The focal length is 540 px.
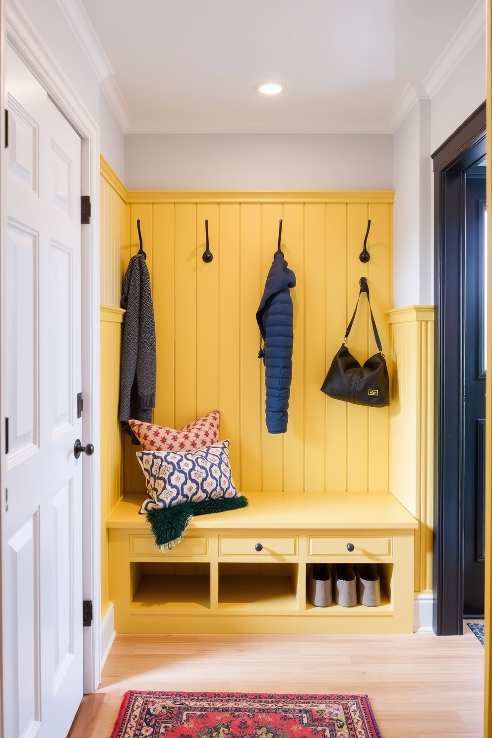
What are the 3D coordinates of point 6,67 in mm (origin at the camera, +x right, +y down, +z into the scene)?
(-587, -739, 1329)

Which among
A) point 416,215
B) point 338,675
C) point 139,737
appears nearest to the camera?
point 139,737

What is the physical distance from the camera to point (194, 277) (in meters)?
2.96

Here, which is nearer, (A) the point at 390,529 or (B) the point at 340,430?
(A) the point at 390,529

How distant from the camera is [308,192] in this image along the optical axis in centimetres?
294

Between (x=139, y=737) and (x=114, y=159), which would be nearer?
(x=139, y=737)

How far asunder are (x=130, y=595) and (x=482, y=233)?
7.95 feet

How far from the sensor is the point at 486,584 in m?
1.03

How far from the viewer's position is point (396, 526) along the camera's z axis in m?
2.51

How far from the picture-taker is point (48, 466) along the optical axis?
5.54ft

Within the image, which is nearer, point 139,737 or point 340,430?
point 139,737

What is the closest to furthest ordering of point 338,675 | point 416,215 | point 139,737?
point 139,737, point 338,675, point 416,215

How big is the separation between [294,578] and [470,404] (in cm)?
125

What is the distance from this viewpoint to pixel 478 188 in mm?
2678

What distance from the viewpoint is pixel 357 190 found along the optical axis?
9.70 ft

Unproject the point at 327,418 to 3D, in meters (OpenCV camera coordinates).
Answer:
(0.45, 0.27, 2.98)

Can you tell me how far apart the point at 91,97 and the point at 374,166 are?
1.56 m

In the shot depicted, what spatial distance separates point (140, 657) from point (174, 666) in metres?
0.17

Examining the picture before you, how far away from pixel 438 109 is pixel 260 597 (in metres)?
2.45

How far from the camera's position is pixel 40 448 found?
1.60 meters

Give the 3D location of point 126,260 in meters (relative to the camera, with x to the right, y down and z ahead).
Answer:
(-0.65, -0.58, 2.92)

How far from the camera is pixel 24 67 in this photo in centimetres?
145

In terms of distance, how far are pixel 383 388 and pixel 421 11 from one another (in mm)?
1599
